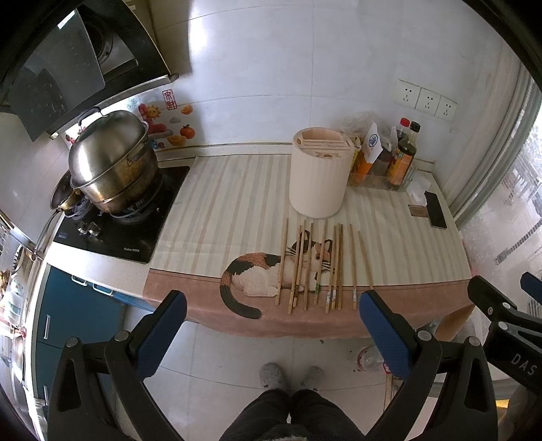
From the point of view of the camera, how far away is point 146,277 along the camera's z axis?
19.24 inches

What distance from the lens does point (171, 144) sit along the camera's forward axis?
721 mm

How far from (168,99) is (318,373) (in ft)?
4.656

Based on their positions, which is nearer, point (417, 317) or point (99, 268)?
point (417, 317)

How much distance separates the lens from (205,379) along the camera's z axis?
95.0 centimetres

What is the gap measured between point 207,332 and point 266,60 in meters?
1.351

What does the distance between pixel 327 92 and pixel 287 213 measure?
0.399 metres

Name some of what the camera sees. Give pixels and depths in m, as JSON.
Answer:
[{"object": "steamer pot", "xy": [112, 163], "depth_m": 0.402}]

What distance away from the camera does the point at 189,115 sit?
61.2cm

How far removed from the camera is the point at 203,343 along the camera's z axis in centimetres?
108.0

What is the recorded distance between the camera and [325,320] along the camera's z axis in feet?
1.382

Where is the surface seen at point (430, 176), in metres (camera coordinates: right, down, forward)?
(0.666, -0.228, 0.670)

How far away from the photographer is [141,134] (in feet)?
1.524

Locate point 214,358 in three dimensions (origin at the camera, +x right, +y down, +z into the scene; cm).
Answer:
(-34.2, 75.4, 102.7)

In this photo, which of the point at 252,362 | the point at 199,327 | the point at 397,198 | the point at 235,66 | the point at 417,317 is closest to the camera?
the point at 417,317

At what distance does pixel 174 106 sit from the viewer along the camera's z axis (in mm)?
578

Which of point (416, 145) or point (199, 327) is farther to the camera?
point (199, 327)

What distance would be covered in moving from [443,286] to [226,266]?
61.2 cm
